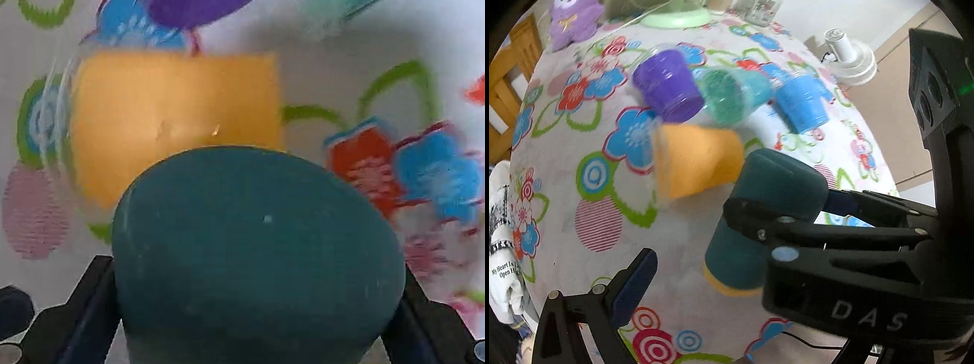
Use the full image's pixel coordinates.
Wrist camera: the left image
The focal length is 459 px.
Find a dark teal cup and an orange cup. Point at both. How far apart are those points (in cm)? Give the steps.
Dark teal cup: pixel (251, 292), depth ≈ 8.0 cm
Orange cup: pixel (169, 127), depth ≈ 15.0 cm
Gap across the image ≈ 4.2 cm
Depth gap = 15.0 - 8.0 = 7.0 cm
Straight-line distance = sqrt(gap across the image^2 + depth gap^2) = sqrt(4.2^2 + 7.0^2) = 8.2 cm
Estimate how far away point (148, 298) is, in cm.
8.4
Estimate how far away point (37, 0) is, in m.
0.279
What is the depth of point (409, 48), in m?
0.189
